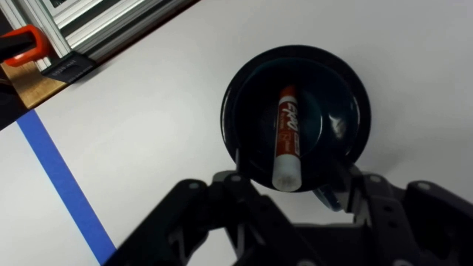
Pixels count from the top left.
nearest pick (the marker, the orange-and-black clamp):
The marker.
